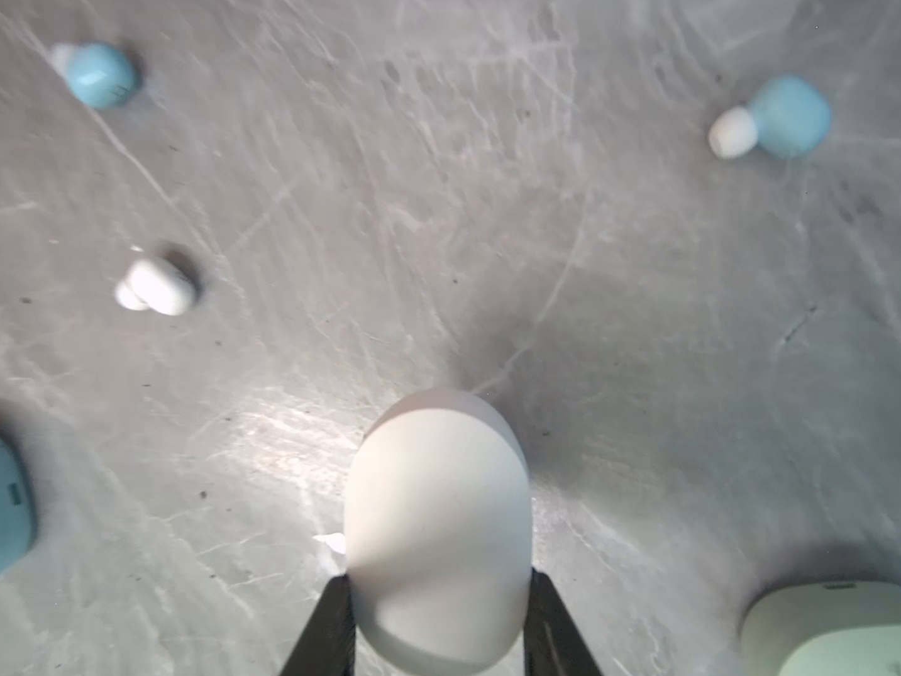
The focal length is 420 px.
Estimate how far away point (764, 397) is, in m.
0.134
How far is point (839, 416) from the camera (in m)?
0.131
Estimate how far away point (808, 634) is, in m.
0.118
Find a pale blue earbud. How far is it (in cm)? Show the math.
Position in the image: (98, 72)
Endpoints: (69, 87), (121, 51)
Size in the image = √((121 - 69)² + (87 - 51)²) = 63 px
Actual size ≈ 2.1 cm
Depth = focal length × actual size / size in the image = 420 × 2.1 / 63 = 14.0 cm
